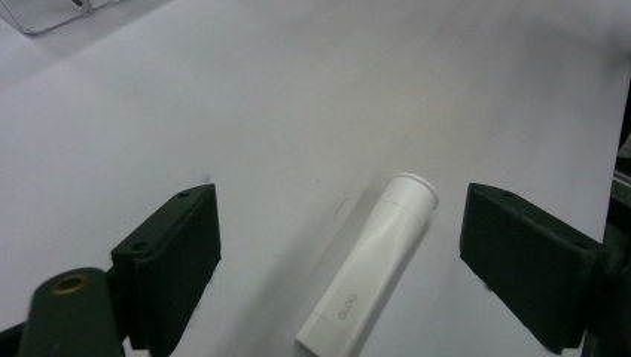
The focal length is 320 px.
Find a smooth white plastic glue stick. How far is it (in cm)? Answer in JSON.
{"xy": [329, 333], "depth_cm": 11.8}
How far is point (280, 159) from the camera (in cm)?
18.0
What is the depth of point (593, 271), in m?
0.06
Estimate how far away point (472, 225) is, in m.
0.09
